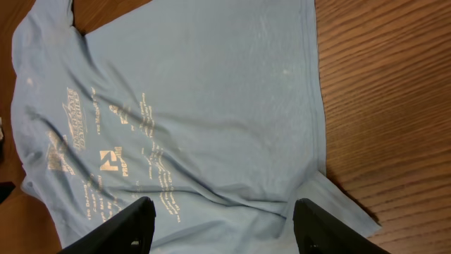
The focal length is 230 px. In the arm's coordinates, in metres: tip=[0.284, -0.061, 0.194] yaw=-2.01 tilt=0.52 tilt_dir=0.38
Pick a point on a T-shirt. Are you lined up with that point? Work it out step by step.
T-shirt: at (168, 113)
Going straight down, the gripper lands at: (287, 141)
Offset right in the image ≈ -0.180 m
Offset up in the image ≈ 0.033 m
Image right, in the arm's axes = (cos(yaw), sin(yaw)) = (cos(-2.01), sin(-2.01)) = (-0.425, -0.905)
Image up, in the arm's axes = (-sin(yaw), cos(yaw)) = (0.905, -0.425)
Move = offset right × image right + offset up × image up = -0.180 × (-0.425, -0.905) + 0.033 × (0.905, -0.425) = (0.106, 0.149) m
New position = tip + move = (0.284, -0.061) + (0.106, 0.149) = (0.390, 0.088) m
Distance to move = √(0.106² + 0.149²) = 0.183 m
Lined up (within 0.02 m)? 0.183 ≥ 0.02, so no
